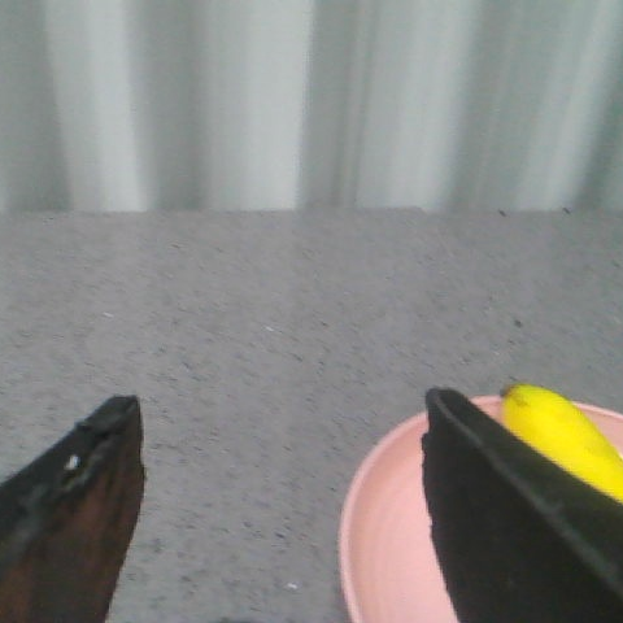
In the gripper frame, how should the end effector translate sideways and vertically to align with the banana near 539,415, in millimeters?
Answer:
125 mm right and 94 mm down
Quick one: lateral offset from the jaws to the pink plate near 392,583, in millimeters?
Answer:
49 mm right
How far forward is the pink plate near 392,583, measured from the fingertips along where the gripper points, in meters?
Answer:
0.115 m
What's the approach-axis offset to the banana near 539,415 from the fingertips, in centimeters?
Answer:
16.6 cm
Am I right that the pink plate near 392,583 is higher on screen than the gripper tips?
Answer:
no
